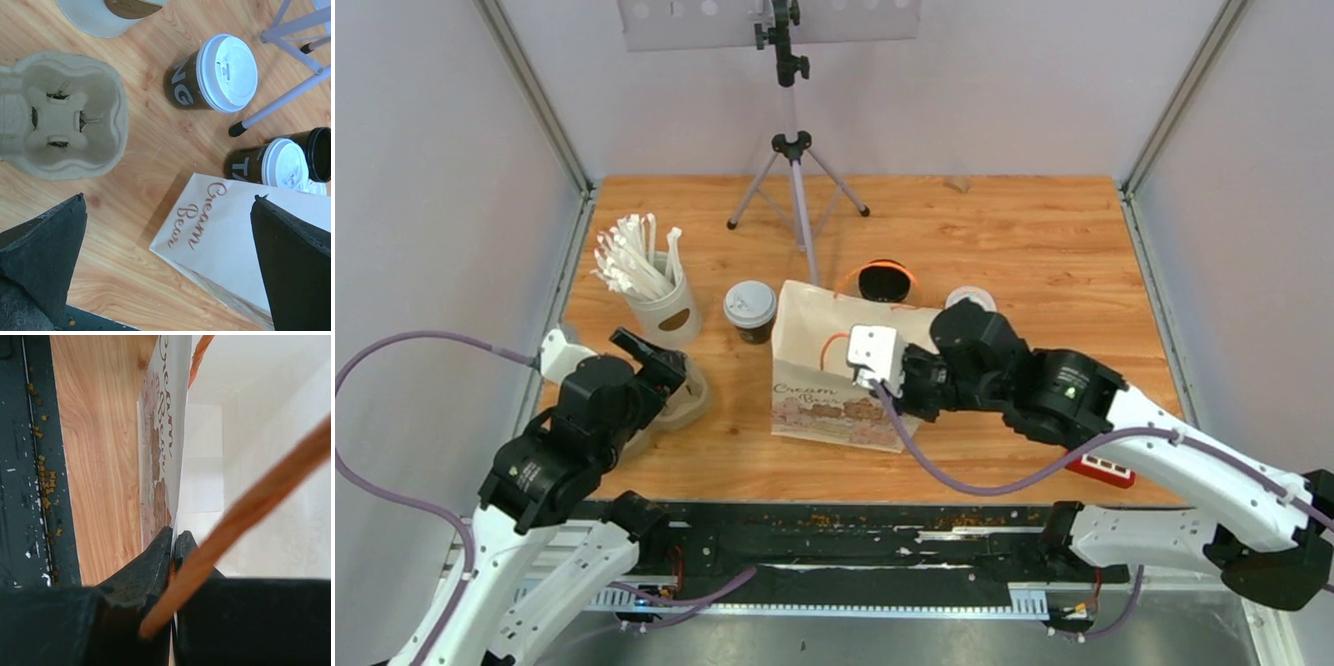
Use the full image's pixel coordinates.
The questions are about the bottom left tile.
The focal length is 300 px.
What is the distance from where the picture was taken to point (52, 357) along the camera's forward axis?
1.286ft

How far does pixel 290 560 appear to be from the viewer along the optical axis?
0.32 m

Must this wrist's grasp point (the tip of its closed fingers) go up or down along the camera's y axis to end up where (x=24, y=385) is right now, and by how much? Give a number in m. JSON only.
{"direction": "up", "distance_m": 0.161}

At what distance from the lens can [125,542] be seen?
393 mm

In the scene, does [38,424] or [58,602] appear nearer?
[58,602]

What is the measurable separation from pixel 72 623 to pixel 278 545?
0.32 metres

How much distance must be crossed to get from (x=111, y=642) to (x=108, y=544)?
34.8cm

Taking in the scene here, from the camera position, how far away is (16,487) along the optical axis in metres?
0.37

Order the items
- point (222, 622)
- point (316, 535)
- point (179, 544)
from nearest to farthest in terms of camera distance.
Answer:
point (222, 622)
point (179, 544)
point (316, 535)

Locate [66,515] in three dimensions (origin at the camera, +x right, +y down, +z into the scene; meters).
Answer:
(-0.125, 0.019, 0.389)

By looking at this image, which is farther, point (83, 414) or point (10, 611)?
point (83, 414)

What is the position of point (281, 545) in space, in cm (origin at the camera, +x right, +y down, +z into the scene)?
(12.9, 5.0, 32.0)

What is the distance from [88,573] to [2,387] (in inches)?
9.98

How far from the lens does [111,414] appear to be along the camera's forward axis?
0.40 metres

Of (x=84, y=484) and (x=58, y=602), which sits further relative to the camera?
(x=84, y=484)

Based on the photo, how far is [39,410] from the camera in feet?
1.32

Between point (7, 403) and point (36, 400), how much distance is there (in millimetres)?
36

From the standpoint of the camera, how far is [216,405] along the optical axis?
34.7 centimetres

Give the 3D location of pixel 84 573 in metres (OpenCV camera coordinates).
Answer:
(-0.101, 0.092, 0.381)

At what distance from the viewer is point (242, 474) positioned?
35.1 centimetres

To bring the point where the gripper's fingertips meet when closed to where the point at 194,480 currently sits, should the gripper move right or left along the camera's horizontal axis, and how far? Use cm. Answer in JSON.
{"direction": "right", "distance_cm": 3.0}

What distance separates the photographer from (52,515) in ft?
1.27

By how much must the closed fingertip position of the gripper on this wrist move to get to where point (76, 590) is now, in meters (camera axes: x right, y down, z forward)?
(-0.016, -0.007, -0.114)

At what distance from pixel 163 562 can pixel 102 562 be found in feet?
0.99

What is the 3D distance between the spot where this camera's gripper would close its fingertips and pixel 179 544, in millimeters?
31

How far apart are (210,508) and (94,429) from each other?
0.18 meters

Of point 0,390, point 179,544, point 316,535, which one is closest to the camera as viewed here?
point 179,544
